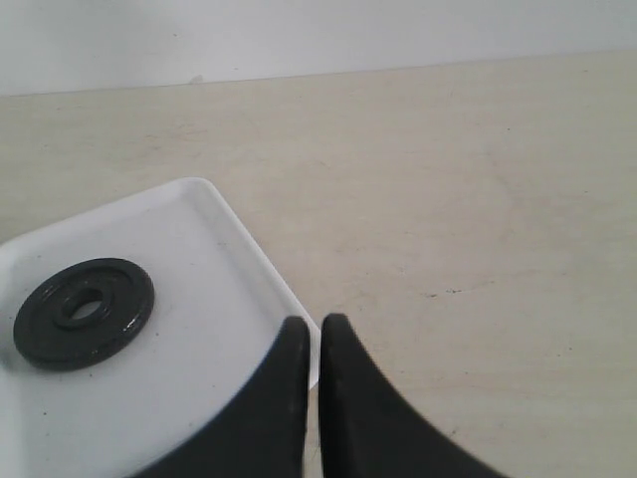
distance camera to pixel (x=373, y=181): 0.453 meters.
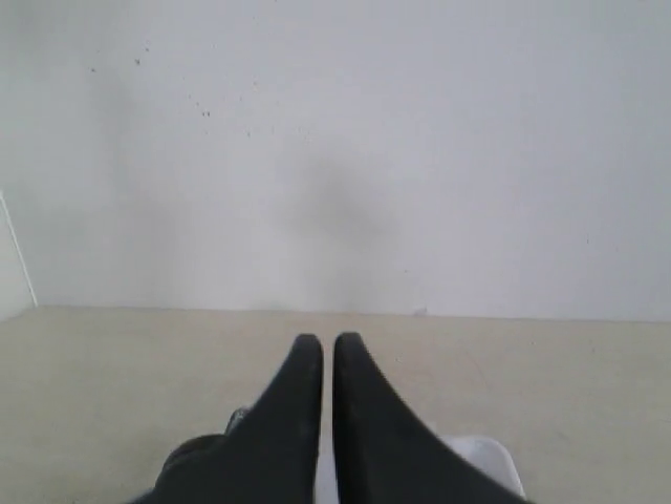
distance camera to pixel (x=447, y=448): 0.074 meters.
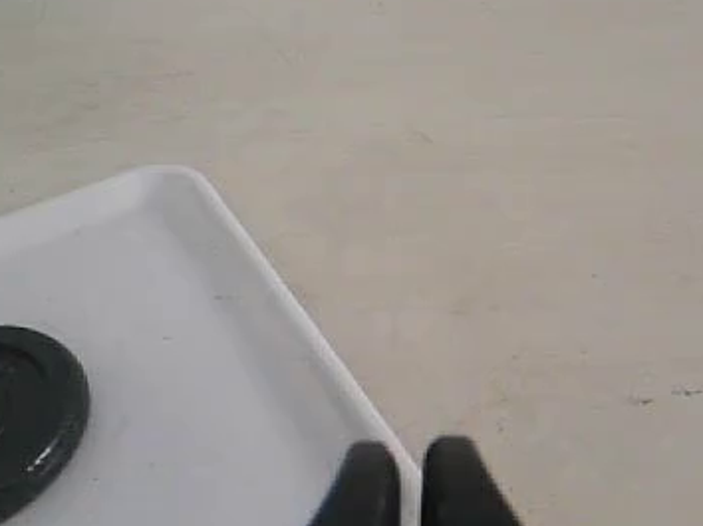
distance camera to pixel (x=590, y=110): 0.484 meters.
